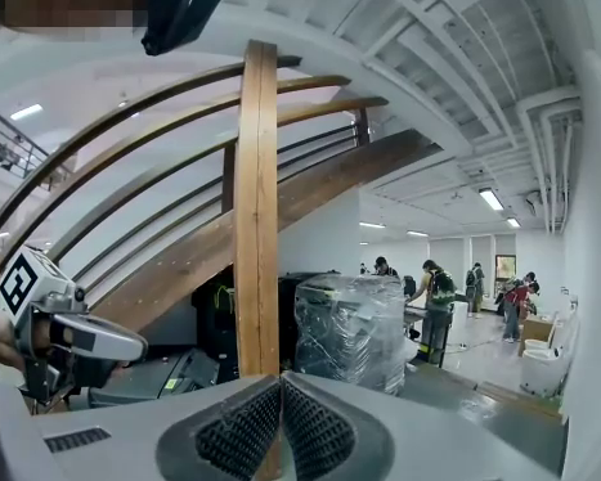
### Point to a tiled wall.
I can't see the tiled wall here.

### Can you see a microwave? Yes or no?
no

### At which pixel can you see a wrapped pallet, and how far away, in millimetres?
(349, 326), 1026 mm

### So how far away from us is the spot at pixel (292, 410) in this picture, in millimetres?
78 mm

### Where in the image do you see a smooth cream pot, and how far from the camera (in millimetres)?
I can't see the smooth cream pot here.

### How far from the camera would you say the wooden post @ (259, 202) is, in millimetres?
725 mm

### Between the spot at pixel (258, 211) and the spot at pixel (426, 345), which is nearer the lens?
the spot at pixel (258, 211)

